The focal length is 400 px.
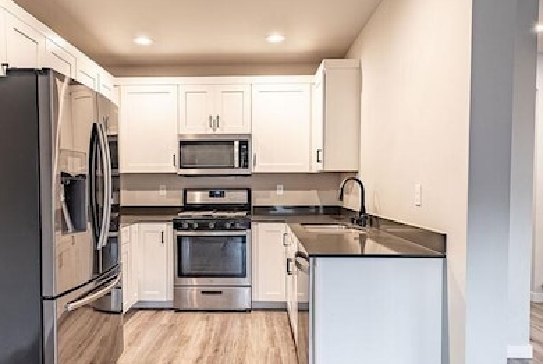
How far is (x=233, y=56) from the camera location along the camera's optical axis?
4169mm

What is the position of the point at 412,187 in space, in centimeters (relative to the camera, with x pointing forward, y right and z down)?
(234, 79, 4)

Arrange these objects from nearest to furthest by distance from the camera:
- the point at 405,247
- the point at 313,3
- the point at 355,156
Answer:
1. the point at 405,247
2. the point at 313,3
3. the point at 355,156

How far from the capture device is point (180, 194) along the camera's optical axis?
4348 millimetres

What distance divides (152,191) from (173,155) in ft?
1.88

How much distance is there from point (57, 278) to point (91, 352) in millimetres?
575

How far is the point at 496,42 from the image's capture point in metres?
1.73

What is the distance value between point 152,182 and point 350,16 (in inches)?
101

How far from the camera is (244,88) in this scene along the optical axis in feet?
13.3

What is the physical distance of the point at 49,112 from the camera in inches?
70.0

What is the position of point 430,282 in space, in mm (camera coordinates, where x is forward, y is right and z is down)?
(1936, 744, 476)

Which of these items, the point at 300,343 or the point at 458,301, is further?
the point at 300,343

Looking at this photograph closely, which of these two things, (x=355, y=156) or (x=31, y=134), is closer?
(x=31, y=134)

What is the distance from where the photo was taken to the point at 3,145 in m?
1.74

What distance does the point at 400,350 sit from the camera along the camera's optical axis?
1.92 m

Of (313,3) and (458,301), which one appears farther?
(313,3)

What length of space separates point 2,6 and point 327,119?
2.53 m

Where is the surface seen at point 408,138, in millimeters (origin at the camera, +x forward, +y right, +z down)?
(2411, 787, -245)

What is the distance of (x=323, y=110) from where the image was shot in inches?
145

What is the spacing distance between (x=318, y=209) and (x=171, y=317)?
1.89 metres

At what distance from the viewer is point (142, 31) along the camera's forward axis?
11.2 feet

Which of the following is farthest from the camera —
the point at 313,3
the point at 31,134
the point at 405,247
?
the point at 313,3

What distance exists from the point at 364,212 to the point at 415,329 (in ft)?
4.38
